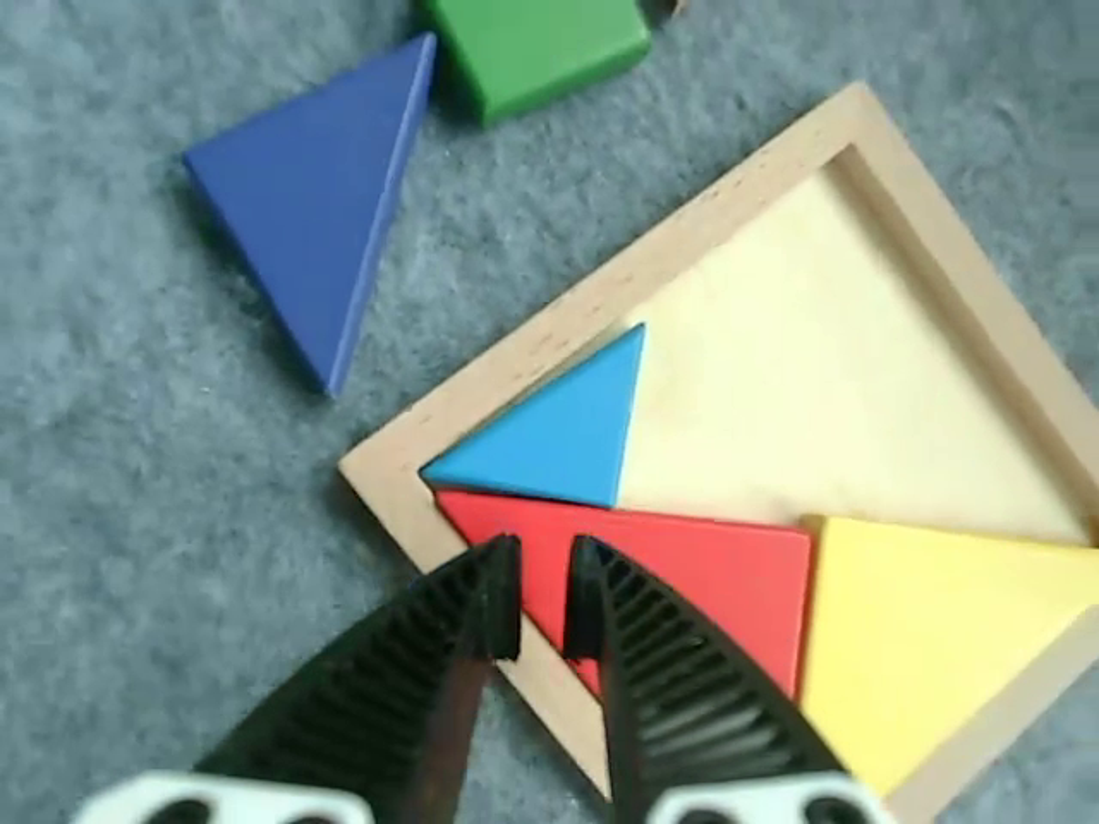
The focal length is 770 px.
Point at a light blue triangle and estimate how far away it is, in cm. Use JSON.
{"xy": [558, 438], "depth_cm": 13.5}
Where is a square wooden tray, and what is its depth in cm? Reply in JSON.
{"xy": [567, 316], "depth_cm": 13.7}
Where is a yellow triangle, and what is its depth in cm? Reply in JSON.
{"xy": [945, 620], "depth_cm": 14.7}
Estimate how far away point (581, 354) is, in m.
0.14
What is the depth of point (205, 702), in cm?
13.3
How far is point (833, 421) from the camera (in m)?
0.15
